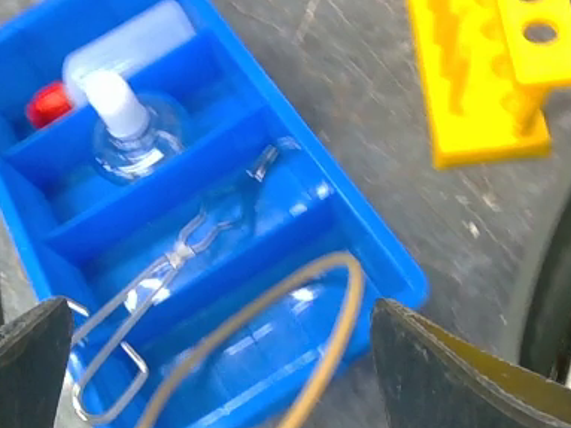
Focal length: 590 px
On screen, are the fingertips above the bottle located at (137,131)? No.
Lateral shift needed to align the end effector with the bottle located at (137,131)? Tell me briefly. I'd say 0.06 metres left.
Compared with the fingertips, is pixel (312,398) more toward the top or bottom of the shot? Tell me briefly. Pixel (312,398) is nearer the bottom of the shot than the fingertips.
